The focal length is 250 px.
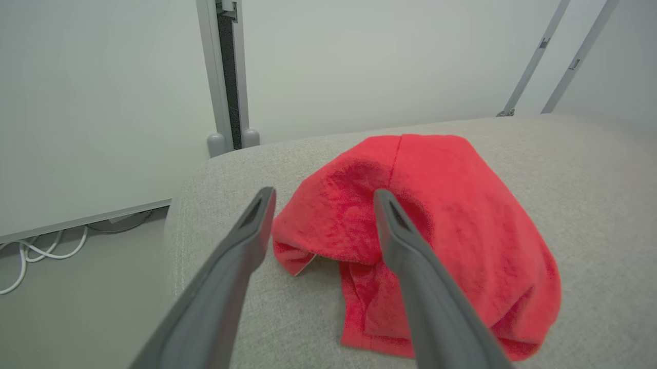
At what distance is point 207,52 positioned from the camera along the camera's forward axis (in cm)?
46.7

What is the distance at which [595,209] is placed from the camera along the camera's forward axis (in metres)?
0.28

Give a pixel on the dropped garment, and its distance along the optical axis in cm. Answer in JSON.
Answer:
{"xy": [451, 204], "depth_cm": 12.3}

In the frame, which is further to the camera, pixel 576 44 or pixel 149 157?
pixel 576 44

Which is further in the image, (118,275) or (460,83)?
(460,83)

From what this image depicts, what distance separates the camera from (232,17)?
17.73 inches

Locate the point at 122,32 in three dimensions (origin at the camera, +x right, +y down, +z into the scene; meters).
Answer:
(-0.334, -0.246, 0.391)

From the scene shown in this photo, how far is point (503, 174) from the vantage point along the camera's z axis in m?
0.32

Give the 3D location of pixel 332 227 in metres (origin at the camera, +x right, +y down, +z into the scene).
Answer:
(0.003, 0.026, 0.144)

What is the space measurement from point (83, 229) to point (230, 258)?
79.7 cm

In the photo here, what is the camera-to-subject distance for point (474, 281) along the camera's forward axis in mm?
119

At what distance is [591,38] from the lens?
0.73m

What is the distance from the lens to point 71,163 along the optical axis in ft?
1.53

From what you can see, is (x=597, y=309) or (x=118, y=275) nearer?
(x=597, y=309)

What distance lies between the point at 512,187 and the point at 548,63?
2.971ft

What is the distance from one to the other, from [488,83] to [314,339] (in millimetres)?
1038

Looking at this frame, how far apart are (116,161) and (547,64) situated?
52.35 inches

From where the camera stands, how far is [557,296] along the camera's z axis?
140 mm
